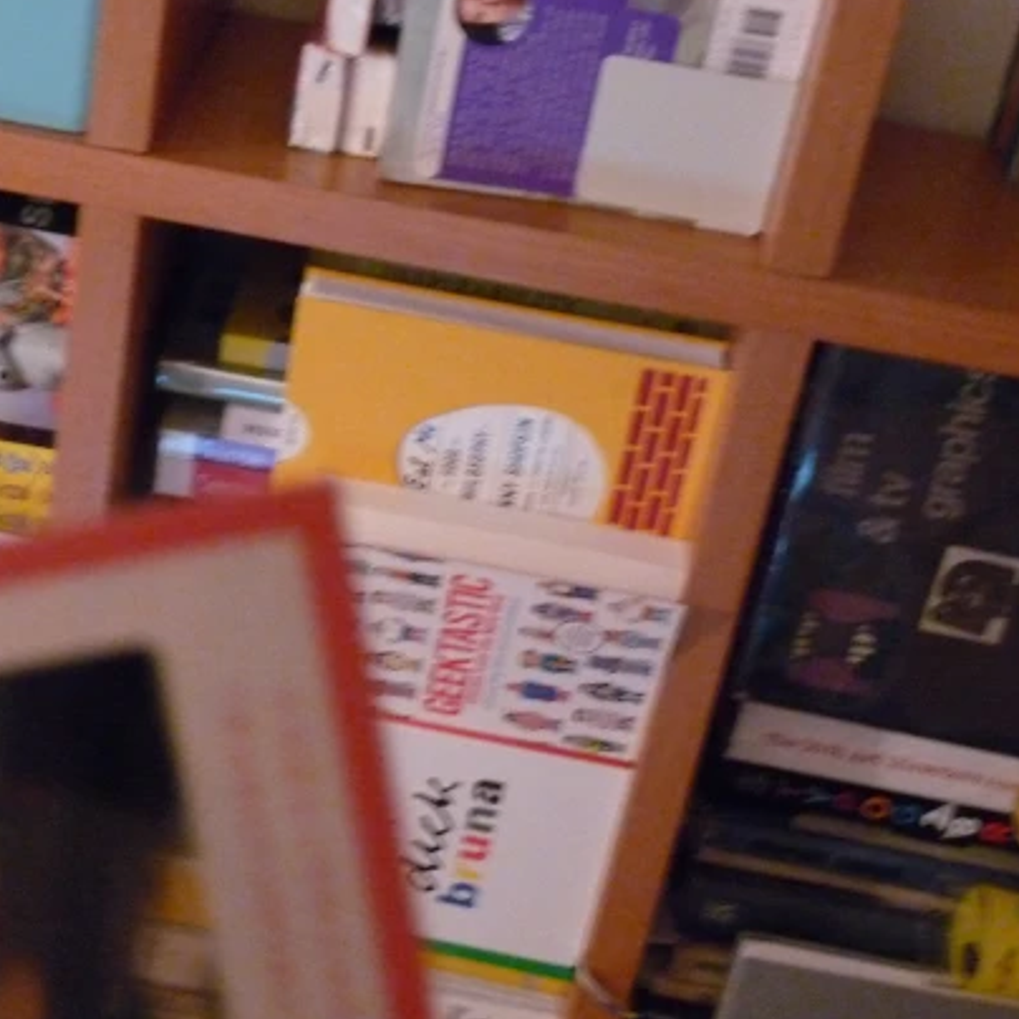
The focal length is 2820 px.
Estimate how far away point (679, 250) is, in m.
1.309
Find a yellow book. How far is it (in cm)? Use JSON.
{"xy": [503, 402], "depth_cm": 136.8}
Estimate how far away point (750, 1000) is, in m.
1.487
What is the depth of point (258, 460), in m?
1.444
